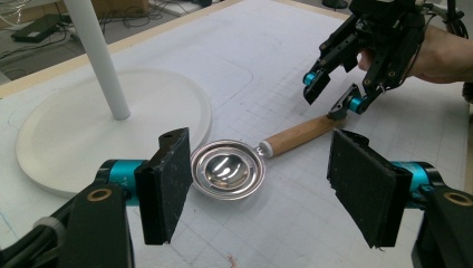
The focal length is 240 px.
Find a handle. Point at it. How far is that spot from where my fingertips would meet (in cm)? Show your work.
Where the fingertips would meet: at (257, 149), depth ~ 11.4 cm
Handle: at (308, 131), depth ~ 27.0 cm
Ahead = object depth - fingertip depth = 27.0 - 11.4 = 15.6 cm
Right of the fingertips ~ 7.0 cm
Down from the fingertips ~ -1.0 cm
Distance = sqrt(ahead**2 + right**2 + down**2) = sqrt(15.6**2 + 7.0**2 + (-1.0)**2) = 17.1 cm
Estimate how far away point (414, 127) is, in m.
0.308
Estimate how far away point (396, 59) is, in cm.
24.8
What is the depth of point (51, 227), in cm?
6.0
